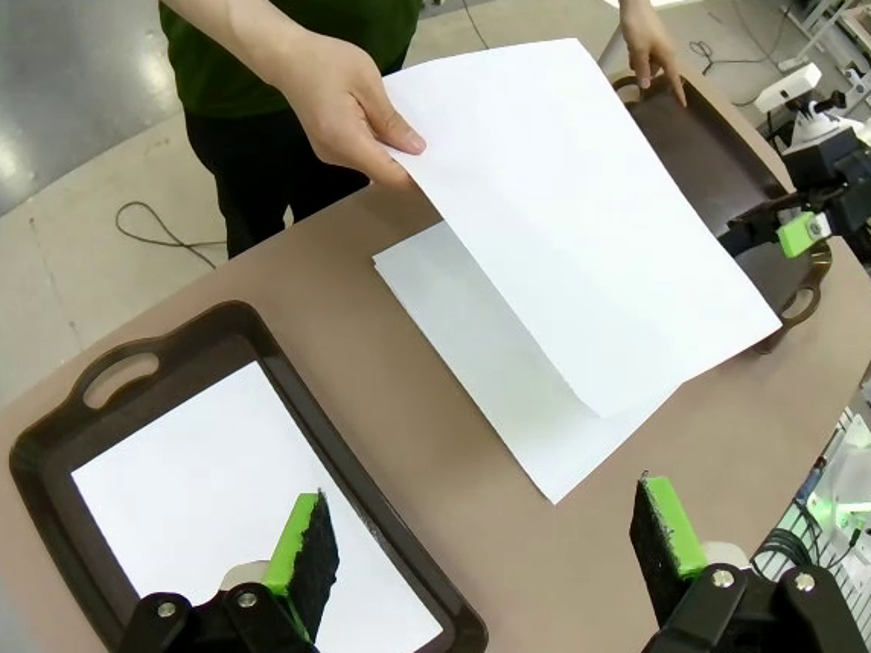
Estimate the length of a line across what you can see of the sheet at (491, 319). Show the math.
True span ≈ 30.4 cm
Edges: (413, 238), (616, 448)
Span in pixels = sqrt((616 - 413)^2 + (448 - 238)^2) = 292 px
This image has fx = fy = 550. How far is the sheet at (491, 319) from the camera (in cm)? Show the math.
Depth = focal length * true span / span in pixels = 550 * 30.4 / 292 = 57.3 cm
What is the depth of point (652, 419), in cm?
56.0
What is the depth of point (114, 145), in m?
1.497
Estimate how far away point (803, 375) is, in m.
0.634
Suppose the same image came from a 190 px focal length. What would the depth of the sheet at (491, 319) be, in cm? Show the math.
Depth = focal length * true span / span in pixels = 190 * 30.4 / 292 = 19.8 cm
